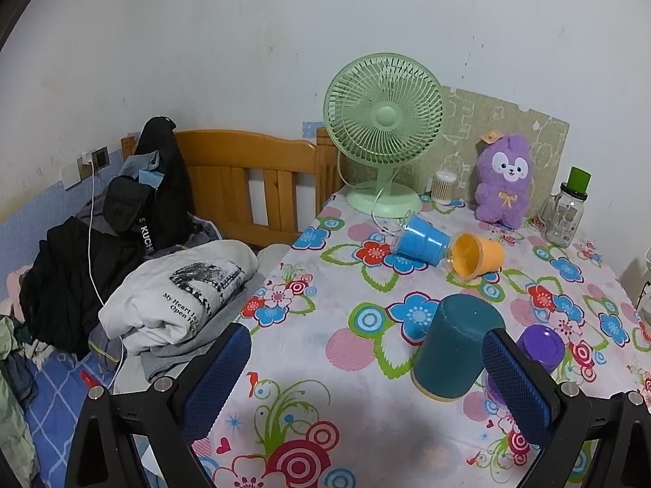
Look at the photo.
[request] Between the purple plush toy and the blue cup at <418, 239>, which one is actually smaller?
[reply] The blue cup.
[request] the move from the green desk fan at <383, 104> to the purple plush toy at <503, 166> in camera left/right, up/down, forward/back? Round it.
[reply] Right 0.28 m, down 0.05 m, forward 0.14 m.
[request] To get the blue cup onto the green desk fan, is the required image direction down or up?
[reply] Up.
